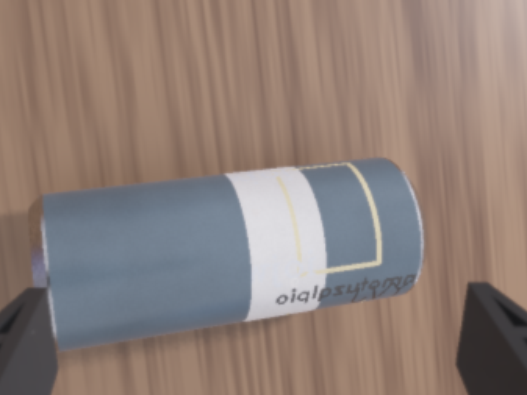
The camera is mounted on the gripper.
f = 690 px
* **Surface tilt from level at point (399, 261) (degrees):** 17
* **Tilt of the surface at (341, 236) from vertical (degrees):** 82
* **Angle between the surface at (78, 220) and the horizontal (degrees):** 45
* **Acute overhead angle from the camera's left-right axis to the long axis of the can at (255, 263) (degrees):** 5
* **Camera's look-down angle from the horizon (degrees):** 72
